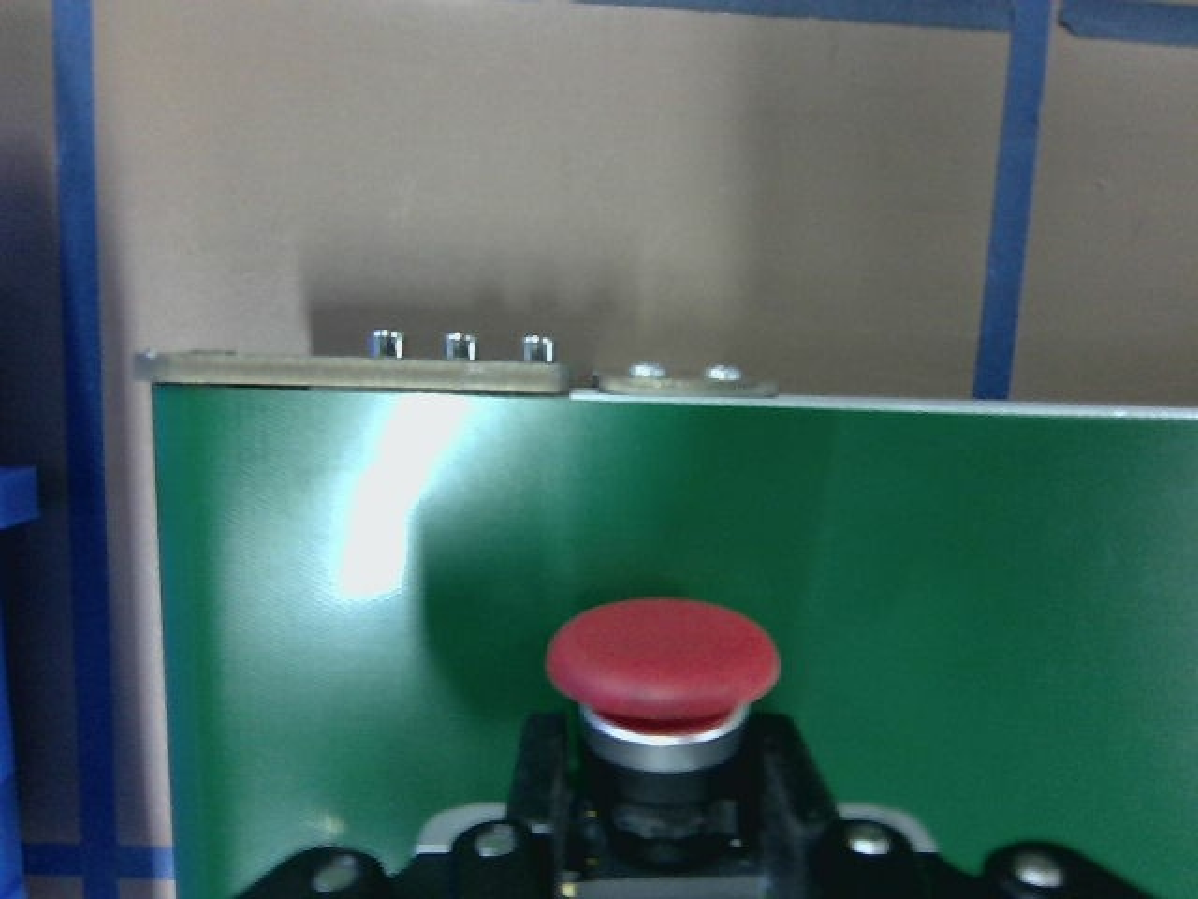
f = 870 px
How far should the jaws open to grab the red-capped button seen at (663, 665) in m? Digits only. 0.039
